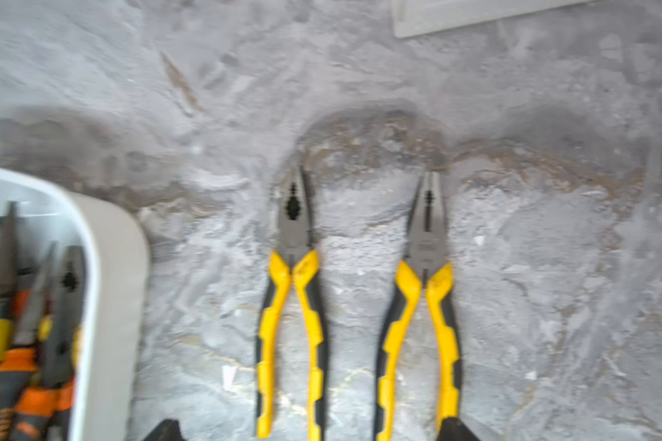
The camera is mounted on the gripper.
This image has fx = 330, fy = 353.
Tell me whether the jaws would still fall short of the yellow pliers near 293,260 once pushed 52 mm along their axis. Answer yes or no.
yes
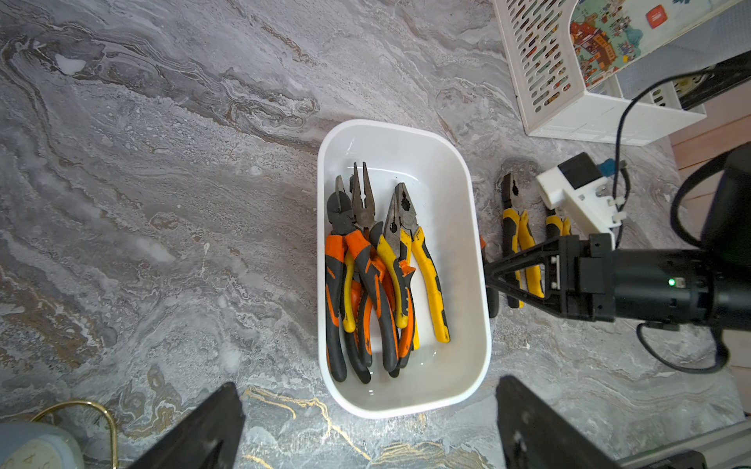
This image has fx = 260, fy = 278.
Tell me whether the jaws would still fall short of the white storage box near 408,155 once pushed 540 mm along their axis. Answer yes or no.
no
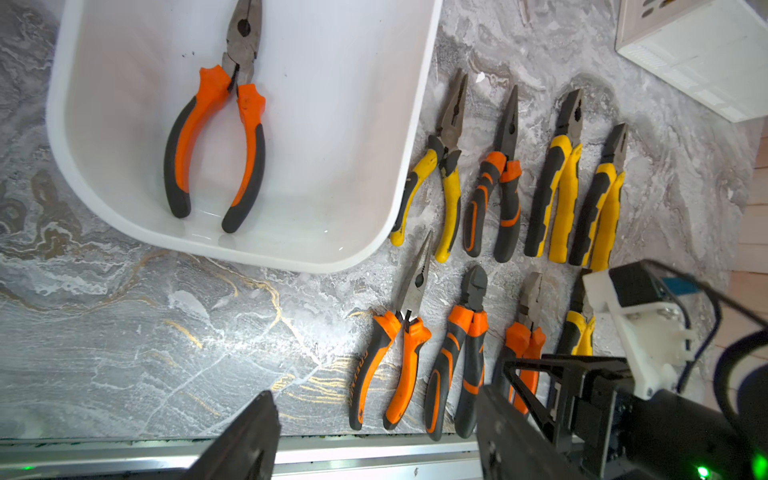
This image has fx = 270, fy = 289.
Tell me whether the jaws would still fall short of the white storage box near 342,62 once pushed 100 mm along their axis. Answer yes or no.
yes
